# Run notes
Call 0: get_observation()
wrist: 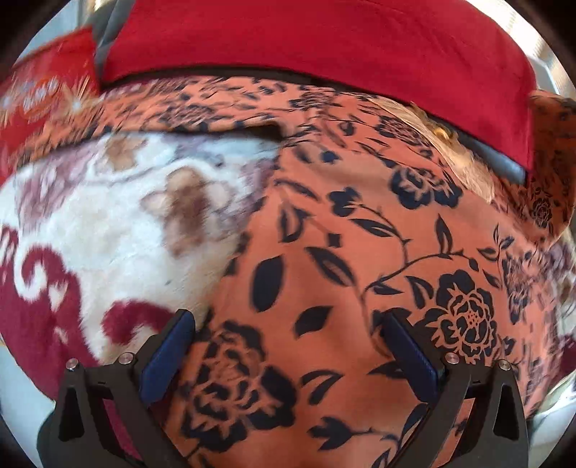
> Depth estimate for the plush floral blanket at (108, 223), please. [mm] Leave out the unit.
125
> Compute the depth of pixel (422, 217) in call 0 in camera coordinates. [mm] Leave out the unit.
144
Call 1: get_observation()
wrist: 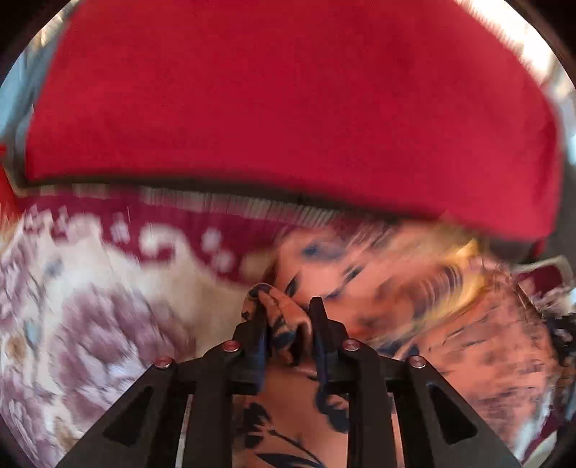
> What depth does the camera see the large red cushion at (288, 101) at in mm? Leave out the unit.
214
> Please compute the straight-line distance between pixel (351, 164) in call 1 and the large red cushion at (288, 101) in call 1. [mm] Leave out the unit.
106
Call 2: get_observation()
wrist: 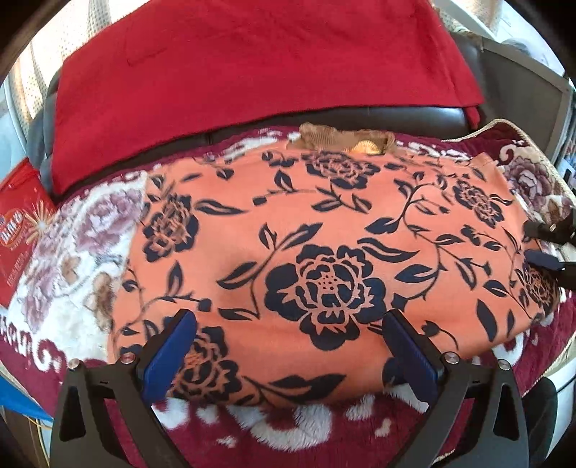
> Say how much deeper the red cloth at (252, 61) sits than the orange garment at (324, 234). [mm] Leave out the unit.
198
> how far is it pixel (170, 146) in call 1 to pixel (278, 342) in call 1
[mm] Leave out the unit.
255
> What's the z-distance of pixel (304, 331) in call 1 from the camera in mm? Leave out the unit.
103
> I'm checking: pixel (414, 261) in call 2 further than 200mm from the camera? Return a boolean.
false
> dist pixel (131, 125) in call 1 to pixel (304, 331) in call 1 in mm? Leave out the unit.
312
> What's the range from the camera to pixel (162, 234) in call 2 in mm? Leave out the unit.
180
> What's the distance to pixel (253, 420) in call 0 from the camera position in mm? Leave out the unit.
86
